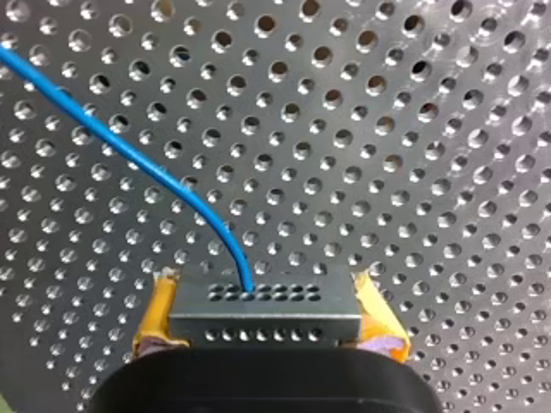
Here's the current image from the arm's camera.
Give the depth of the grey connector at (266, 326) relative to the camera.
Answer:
approx. 0.108 meters
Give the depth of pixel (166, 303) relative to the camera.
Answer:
approx. 0.118 meters
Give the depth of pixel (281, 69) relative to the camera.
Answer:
approx. 0.243 meters
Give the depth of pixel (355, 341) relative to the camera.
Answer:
approx. 0.110 meters
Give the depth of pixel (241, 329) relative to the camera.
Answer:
approx. 0.109 meters
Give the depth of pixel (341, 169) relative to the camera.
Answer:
approx. 0.260 meters
